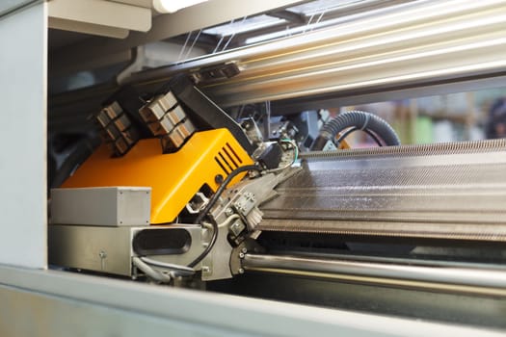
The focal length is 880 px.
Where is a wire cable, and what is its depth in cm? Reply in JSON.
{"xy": [211, 206], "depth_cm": 172.4}
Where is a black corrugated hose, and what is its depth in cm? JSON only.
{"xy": [359, 124], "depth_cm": 208.2}
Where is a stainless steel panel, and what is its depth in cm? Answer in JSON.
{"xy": [108, 247], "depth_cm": 163.4}
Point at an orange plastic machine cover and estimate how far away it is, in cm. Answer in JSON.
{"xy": [165, 169], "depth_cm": 180.1}
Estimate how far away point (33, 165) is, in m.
1.614
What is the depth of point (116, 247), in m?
1.620
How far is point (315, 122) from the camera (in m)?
2.208
